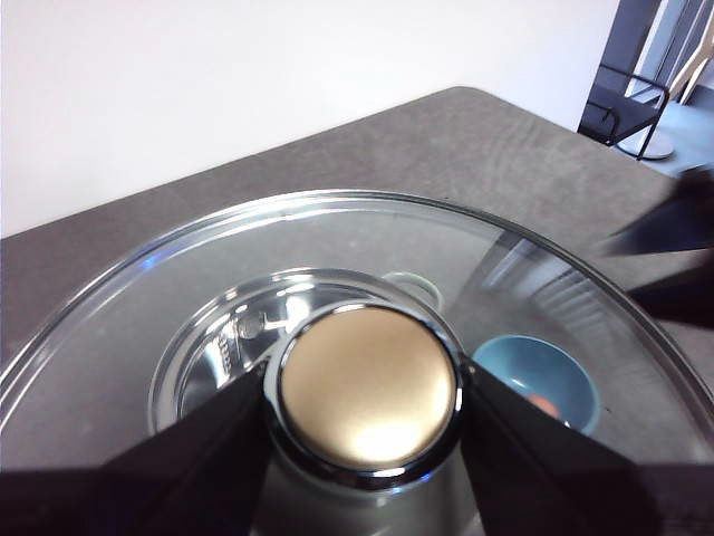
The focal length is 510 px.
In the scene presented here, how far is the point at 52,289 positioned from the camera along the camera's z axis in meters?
0.631

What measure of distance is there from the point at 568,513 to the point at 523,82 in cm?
141.9

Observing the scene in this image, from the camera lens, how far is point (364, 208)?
0.232 metres

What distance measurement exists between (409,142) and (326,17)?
0.834ft

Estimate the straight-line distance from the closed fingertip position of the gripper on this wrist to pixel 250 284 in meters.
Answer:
0.091

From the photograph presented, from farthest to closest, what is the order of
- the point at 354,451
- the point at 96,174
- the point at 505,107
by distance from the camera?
1. the point at 505,107
2. the point at 96,174
3. the point at 354,451

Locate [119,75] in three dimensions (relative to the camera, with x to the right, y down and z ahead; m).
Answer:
(-0.325, -0.256, 0.675)

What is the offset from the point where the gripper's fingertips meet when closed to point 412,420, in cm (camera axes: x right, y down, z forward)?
(0.9, 0.2, -3.5)

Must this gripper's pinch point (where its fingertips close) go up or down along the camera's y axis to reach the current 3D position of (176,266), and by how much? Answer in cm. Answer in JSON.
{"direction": "up", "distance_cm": 2.8}

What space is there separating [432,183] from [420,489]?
29.49 inches

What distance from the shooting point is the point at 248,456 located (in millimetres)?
104

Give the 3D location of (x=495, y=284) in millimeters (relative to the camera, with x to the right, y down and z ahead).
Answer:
(57, 7, 222)

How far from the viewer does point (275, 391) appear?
0.101 meters

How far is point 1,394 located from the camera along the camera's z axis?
0.162 metres

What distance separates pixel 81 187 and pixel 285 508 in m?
0.745

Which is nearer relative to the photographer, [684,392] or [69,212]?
[684,392]

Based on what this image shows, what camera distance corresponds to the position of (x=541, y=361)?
52.8 cm

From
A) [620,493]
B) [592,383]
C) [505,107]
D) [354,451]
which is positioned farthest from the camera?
[505,107]

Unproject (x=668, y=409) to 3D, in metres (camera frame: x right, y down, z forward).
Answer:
(0.100, 0.046, 0.168)

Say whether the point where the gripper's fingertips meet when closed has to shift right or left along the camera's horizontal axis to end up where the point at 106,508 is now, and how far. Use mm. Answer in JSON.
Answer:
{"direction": "left", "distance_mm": 29}

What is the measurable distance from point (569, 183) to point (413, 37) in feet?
1.360

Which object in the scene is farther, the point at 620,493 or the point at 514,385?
the point at 514,385

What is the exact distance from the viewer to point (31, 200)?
69.2 cm

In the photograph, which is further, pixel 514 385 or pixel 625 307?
pixel 514 385

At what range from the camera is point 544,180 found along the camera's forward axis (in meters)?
0.852

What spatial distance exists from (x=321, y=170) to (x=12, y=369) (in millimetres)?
721

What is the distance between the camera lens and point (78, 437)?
16.5 centimetres
